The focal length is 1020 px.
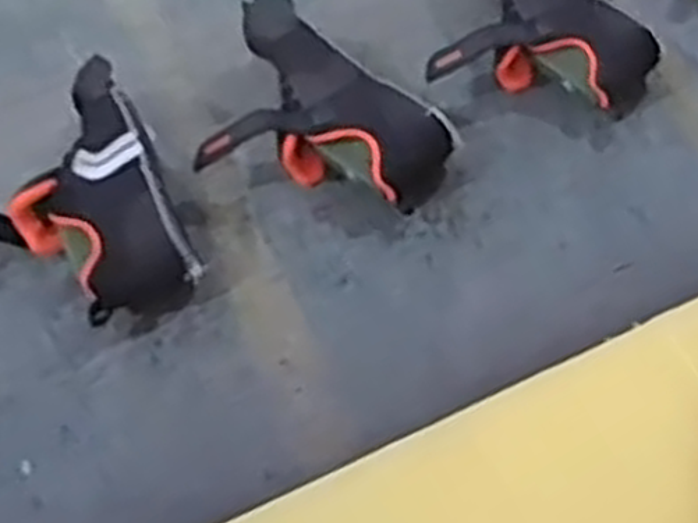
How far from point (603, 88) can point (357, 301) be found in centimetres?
24.3

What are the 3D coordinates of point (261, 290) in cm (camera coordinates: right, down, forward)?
(-5.3, 1.9, 74.6)

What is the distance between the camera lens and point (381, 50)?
0.859 meters

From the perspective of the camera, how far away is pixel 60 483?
70.0 centimetres

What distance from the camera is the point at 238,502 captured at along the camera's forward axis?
2.207 ft

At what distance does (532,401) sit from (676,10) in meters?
0.418

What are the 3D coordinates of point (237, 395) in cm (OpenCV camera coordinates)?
(-6.4, 8.5, 70.6)

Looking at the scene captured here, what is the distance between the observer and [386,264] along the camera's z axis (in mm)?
742

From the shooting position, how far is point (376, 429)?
2.234 feet

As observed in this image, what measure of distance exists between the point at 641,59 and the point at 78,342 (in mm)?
441

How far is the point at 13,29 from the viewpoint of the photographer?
913 millimetres

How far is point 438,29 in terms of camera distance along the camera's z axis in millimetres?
855

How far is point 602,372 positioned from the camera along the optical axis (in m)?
0.596

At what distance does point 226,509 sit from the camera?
67.2 centimetres

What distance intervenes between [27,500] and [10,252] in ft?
0.599

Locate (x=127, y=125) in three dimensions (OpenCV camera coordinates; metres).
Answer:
(-0.140, -0.093, 0.756)

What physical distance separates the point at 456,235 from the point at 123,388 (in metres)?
0.237
